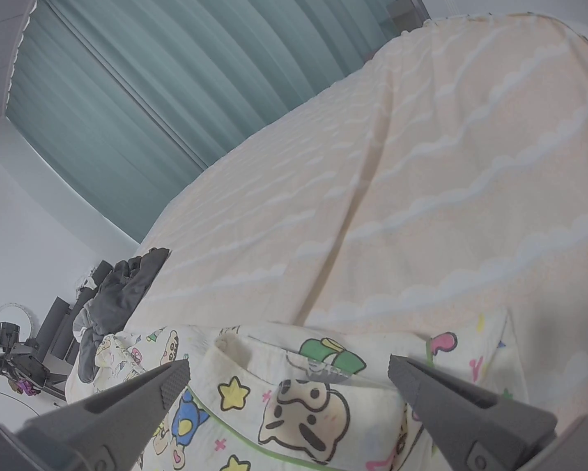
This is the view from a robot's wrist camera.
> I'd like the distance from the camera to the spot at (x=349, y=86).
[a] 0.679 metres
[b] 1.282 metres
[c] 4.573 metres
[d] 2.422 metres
a
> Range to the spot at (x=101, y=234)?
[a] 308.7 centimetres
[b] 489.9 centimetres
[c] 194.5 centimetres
c
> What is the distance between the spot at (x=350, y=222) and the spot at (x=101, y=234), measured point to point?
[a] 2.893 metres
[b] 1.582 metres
a
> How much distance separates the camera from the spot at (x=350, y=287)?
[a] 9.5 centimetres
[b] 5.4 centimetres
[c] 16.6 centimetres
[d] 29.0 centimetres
c
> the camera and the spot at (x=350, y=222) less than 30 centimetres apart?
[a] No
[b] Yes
b
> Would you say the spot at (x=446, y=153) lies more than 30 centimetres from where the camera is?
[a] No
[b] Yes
a
